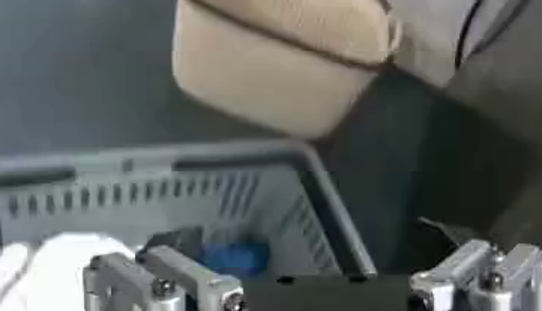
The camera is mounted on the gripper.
What's the depth to the point at <237, 137>?
878mm.
Say which is more distant from the camera: the point at <356, 265> or the point at <415, 176>.
The point at <415, 176>.
Need depth of the point at <8, 122> from the camera.
769mm.
